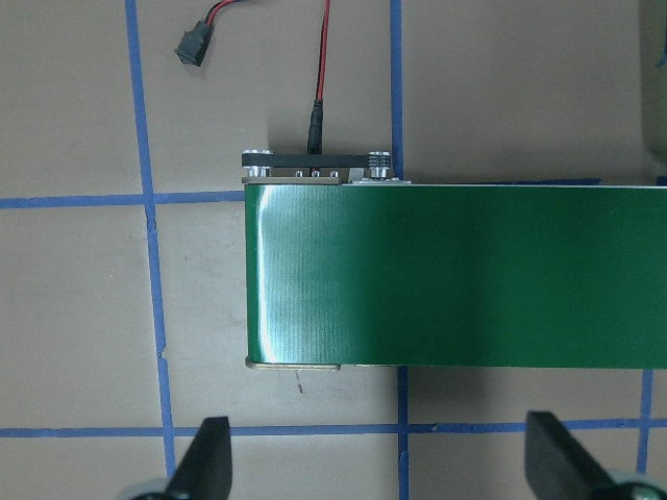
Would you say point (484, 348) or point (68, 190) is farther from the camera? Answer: point (68, 190)
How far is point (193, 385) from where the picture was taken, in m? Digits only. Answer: 0.491
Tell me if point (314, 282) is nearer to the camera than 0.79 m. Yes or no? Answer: yes
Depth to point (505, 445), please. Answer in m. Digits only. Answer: 0.490
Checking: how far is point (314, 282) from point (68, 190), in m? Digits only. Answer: 0.265
